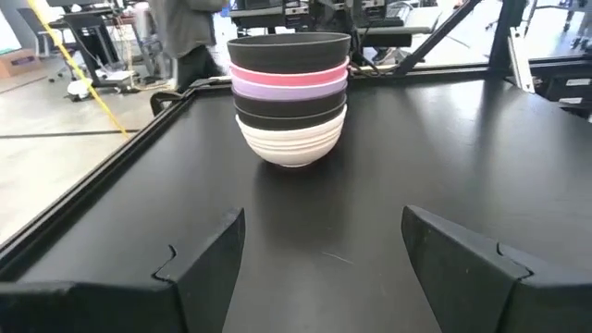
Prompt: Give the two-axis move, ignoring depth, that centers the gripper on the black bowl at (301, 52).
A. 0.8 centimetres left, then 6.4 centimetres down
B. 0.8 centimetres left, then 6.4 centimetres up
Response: B. 0.8 centimetres left, then 6.4 centimetres up

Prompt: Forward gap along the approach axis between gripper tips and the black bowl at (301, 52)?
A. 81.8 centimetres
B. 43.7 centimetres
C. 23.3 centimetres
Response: C. 23.3 centimetres

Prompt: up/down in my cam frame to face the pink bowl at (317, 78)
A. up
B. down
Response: A. up

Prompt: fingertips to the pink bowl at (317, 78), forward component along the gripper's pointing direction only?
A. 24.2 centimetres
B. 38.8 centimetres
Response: A. 24.2 centimetres

